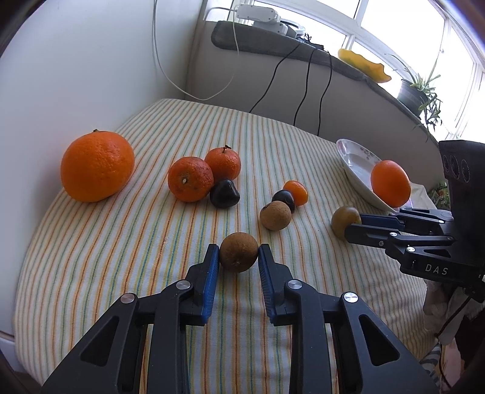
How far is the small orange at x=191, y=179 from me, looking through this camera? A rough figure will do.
The depth is 0.14 meters.
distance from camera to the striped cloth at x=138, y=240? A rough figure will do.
0.12 meters or so.
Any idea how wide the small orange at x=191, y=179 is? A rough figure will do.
0.04 meters
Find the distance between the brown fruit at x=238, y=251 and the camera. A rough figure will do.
The depth is 0.11 meters.
